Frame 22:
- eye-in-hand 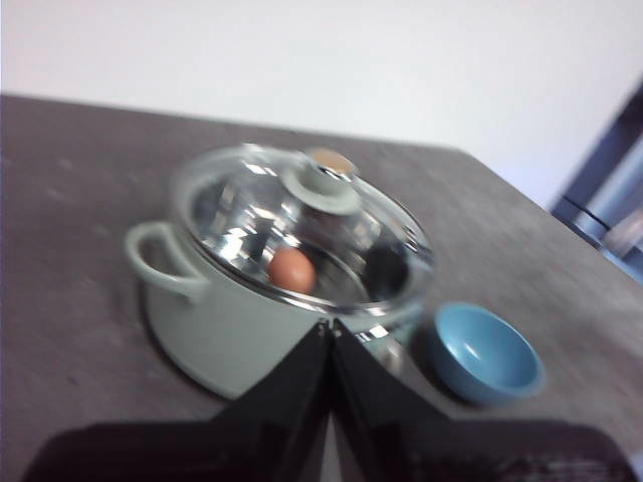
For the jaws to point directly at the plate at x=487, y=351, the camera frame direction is down.
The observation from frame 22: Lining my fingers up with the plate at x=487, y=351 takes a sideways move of 17.9 centimetres right.
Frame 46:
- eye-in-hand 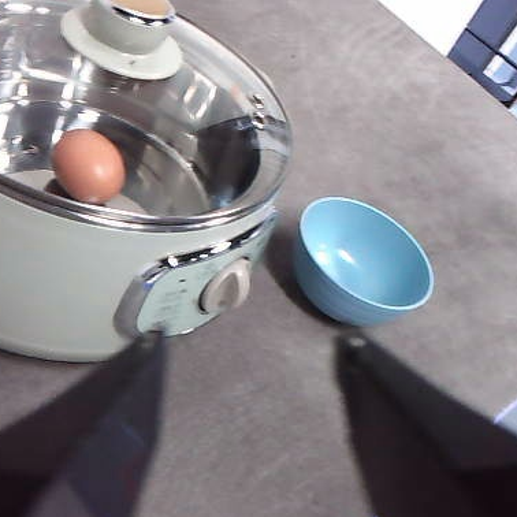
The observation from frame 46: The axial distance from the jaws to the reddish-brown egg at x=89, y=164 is 26.3 centimetres.
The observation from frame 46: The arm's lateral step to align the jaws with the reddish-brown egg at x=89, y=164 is 10.2 centimetres left.
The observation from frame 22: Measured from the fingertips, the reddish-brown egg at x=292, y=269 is 28.3 centimetres away.
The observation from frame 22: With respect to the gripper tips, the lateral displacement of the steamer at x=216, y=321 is 8.1 centimetres left.
